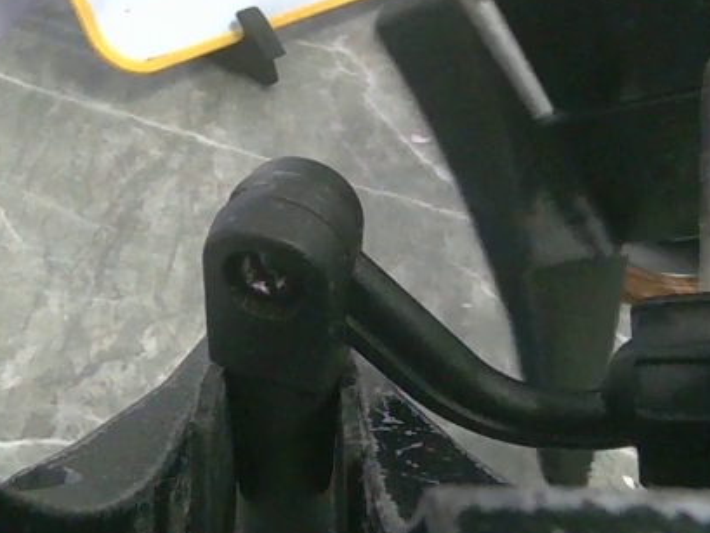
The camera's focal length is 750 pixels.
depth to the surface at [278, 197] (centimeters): 9
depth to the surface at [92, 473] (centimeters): 8
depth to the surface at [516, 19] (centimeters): 17
